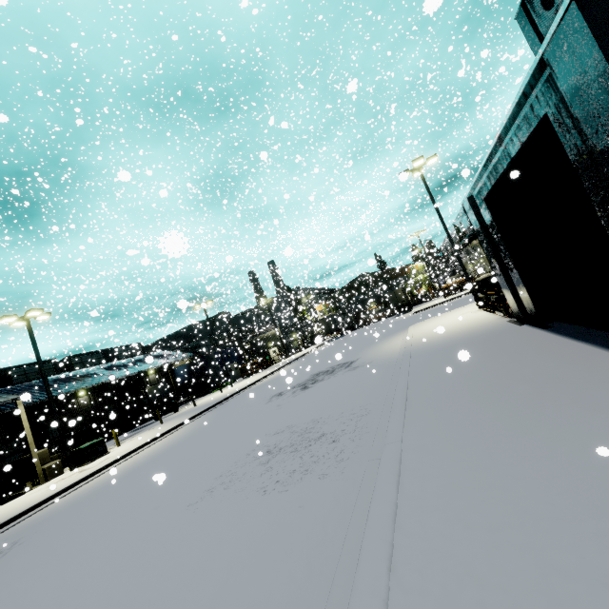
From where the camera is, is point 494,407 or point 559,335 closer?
point 494,407

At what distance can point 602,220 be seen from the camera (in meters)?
4.92

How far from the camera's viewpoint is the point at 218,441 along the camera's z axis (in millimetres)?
12234

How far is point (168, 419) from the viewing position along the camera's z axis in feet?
90.5

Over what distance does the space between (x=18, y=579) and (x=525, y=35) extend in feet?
99.9

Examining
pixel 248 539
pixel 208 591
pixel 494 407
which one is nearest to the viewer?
pixel 208 591

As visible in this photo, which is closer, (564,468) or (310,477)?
(564,468)

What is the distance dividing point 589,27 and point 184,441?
701 inches

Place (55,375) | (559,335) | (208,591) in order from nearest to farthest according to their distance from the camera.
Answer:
1. (208,591)
2. (559,335)
3. (55,375)

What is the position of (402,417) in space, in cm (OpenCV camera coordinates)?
(206, 239, 645)

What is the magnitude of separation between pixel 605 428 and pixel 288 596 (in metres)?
4.24

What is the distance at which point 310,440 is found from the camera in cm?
816

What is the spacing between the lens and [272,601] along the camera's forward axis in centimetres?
343

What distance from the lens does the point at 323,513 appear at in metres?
4.71

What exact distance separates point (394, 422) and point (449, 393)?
1535 mm

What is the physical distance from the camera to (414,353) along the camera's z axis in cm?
1283

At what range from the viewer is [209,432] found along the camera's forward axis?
1466cm

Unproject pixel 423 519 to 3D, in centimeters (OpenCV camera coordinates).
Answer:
(134, 240, 341)

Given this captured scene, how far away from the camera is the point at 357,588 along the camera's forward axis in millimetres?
2824

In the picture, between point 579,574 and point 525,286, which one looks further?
point 525,286

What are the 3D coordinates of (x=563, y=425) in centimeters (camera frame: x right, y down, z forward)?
(347, 162, 407)

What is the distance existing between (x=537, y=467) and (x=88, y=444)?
2280 centimetres

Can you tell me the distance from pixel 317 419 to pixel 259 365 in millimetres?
35605
